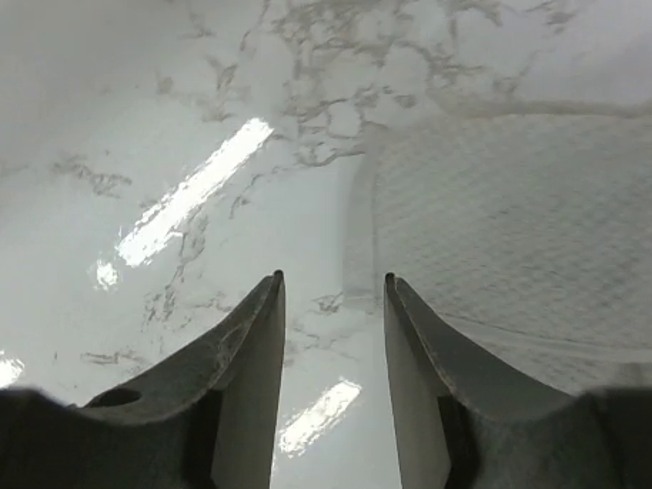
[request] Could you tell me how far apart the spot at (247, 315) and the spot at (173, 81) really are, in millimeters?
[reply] 171
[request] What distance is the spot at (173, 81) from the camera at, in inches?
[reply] 9.9
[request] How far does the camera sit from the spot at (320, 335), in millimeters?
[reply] 257
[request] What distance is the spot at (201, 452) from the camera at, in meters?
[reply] 0.065
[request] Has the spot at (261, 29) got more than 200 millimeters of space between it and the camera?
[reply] Yes.
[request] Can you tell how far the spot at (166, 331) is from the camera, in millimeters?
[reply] 265
